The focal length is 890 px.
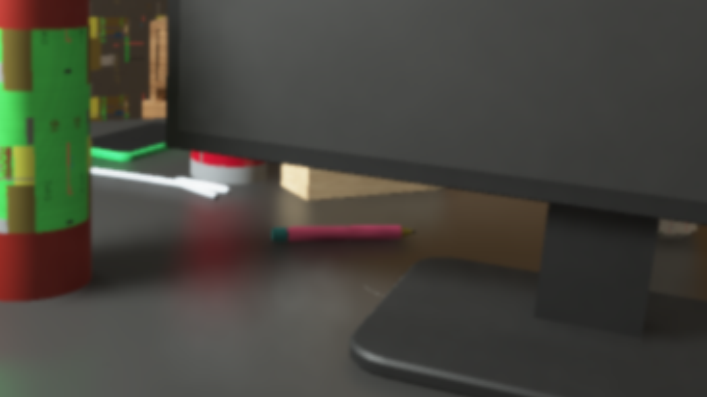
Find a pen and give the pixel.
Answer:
[340,234]

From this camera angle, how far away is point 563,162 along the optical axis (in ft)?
1.504

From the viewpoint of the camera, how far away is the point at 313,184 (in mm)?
723

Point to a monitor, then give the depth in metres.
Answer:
[675,6], 0.425 metres

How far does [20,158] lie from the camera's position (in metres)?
0.463

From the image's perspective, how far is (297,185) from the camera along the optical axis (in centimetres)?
73.7

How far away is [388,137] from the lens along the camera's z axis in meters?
0.485

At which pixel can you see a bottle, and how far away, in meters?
(18, 49), 0.448 meters

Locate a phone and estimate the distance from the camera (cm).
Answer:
(130, 143), 85.1 cm

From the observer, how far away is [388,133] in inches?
19.07

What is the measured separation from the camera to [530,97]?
0.456 meters

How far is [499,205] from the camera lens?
75.4 centimetres
